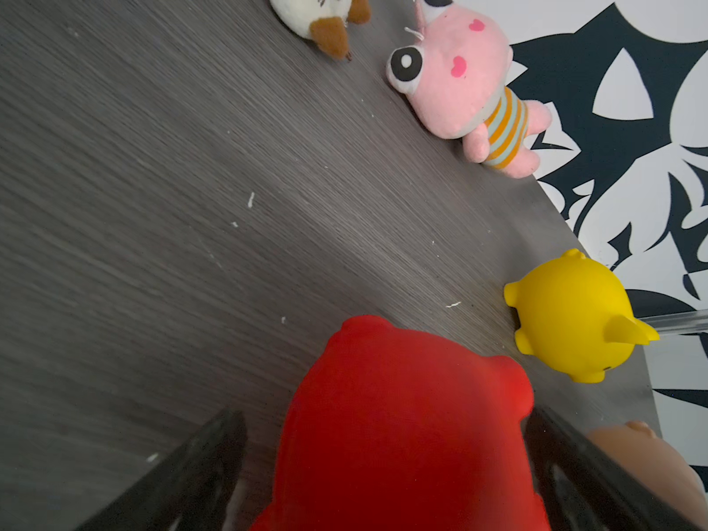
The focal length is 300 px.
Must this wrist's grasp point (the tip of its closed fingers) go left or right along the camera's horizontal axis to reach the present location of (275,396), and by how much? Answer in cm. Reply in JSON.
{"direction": "left", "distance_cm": 4.8}

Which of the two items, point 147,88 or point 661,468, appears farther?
point 661,468

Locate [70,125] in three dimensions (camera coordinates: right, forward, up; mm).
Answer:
(-120, 137, 56)

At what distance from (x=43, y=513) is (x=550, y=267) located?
36.2cm

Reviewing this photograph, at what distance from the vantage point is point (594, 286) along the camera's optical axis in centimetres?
25.9

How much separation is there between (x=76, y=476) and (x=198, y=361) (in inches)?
1.86

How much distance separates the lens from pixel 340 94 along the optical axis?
9.64 inches

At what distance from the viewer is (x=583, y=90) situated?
41.1 centimetres

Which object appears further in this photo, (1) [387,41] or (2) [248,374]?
(1) [387,41]

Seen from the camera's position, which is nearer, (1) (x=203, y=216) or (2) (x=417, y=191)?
(1) (x=203, y=216)

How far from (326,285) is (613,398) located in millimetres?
541

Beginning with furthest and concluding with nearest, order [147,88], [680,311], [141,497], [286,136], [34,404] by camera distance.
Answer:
[680,311] > [286,136] > [147,88] > [34,404] > [141,497]

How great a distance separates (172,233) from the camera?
149 mm

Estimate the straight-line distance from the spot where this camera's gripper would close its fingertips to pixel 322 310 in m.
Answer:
0.096

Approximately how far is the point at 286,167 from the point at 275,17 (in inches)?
4.70

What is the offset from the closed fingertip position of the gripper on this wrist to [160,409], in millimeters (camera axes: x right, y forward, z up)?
(-87, 34, -7)

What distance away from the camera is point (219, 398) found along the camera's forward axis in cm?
14.3

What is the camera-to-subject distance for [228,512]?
5.31 inches

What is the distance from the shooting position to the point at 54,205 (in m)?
0.128

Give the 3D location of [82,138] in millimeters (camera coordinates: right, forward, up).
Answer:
(-117, 138, 52)

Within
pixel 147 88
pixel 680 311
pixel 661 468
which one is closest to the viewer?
pixel 147 88

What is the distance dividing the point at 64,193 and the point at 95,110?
0.040 meters

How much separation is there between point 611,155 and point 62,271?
66.9 centimetres

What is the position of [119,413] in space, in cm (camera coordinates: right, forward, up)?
(-8.8, 12.3, -5.3)

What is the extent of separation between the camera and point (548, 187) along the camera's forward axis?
1.773 feet

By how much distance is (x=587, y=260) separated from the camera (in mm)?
281

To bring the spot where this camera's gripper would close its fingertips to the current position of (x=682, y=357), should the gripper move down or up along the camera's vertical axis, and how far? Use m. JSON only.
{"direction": "down", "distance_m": 0.157}
